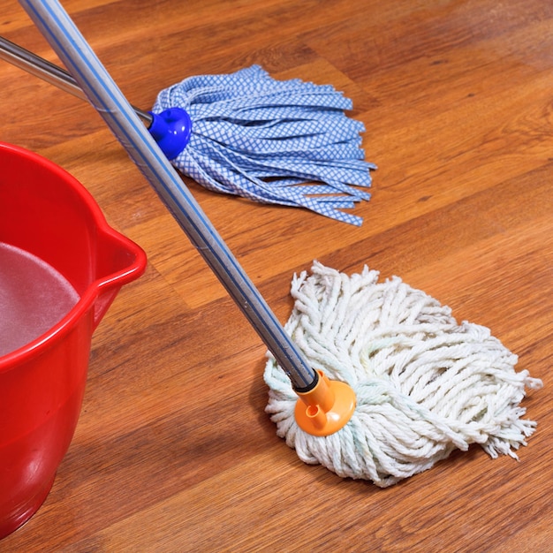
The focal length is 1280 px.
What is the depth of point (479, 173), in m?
1.596
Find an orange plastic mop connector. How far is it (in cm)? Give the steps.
Pixel: (325, 406)
Edges: (300, 428), (350, 386)
Apparent size = sqrt((350 - 300)^2 + (428 - 386)^2) = 65 px
Physical size: about 6.3 cm
Depth = focal length * physical size / apparent size = 1280 * 6.3 / 65 = 124.1 cm
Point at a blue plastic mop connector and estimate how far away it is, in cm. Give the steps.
Pixel: (171, 131)
Edges: (170, 108), (173, 158)
Apparent size = sqrt((173 - 170)^2 + (158 - 108)^2) = 50 px
Physical size: about 6.1 cm
Depth = focal length * physical size / apparent size = 1280 * 6.1 / 50 = 156.2 cm
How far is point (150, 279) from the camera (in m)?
1.460
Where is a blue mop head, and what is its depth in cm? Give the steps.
Pixel: (272, 141)
Edges: (157, 97), (369, 178)
Apparent size = sqrt((369 - 157)^2 + (178 - 97)^2) = 227 px
Physical size: about 28.2 cm
Depth = focal length * physical size / apparent size = 1280 * 28.2 / 227 = 159.0 cm
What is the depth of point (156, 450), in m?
1.290
